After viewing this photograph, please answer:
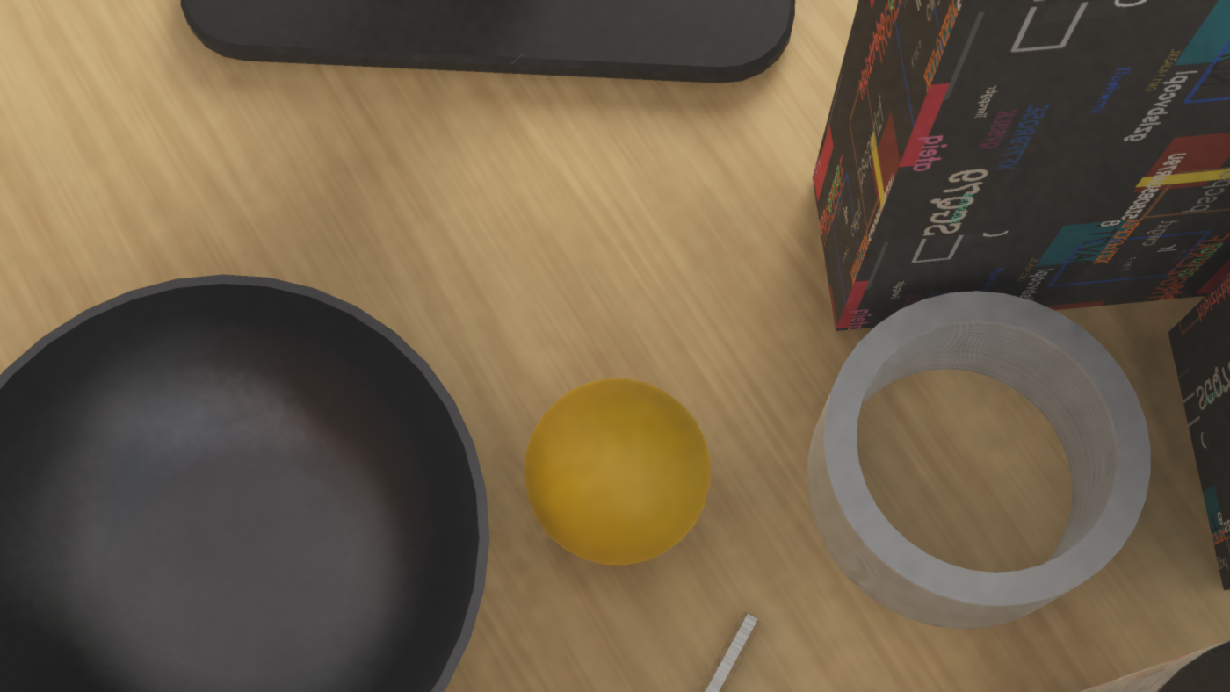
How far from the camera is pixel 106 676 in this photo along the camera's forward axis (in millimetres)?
455

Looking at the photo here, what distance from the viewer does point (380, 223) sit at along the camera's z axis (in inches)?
20.17

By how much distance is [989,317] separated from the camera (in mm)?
447

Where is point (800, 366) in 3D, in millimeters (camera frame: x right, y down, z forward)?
(62, 7, 494)

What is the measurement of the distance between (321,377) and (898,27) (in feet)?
0.705

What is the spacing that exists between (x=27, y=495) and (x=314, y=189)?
0.457 feet

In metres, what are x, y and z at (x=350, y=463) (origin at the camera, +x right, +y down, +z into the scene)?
(-0.085, 0.038, 0.478)

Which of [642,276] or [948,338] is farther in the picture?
[642,276]

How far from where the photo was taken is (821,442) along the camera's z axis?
44.5 cm

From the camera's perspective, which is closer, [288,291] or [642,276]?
[288,291]

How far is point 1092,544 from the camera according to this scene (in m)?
0.425

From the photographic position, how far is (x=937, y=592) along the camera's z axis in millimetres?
421

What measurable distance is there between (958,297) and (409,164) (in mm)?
195

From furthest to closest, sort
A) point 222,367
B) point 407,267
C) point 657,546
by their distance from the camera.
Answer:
point 407,267, point 222,367, point 657,546

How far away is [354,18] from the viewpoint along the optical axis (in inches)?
20.73

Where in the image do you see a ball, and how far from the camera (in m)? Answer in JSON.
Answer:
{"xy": [617, 472], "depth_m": 0.426}

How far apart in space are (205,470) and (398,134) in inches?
5.28

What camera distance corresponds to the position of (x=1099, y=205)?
0.413m
